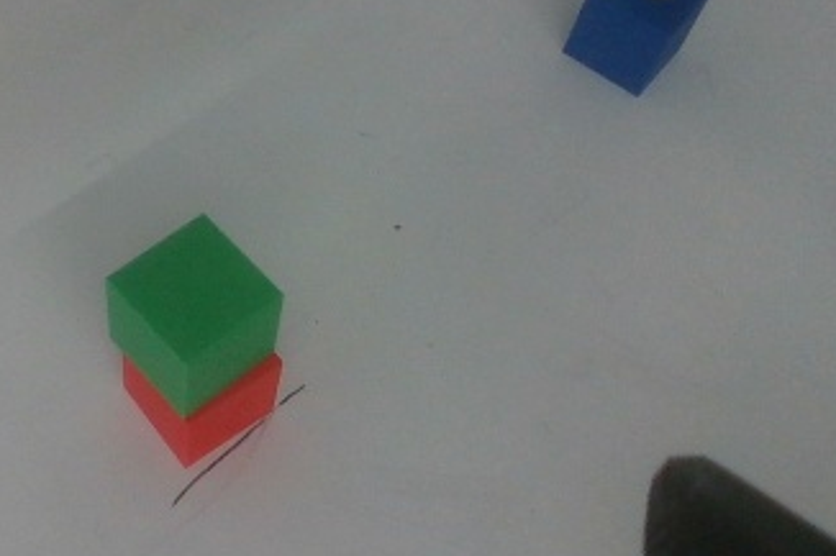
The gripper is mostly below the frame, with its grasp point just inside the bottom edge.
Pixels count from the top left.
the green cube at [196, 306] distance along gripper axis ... 29.1 centimeters.
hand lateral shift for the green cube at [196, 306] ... Left by 2.8 centimeters.
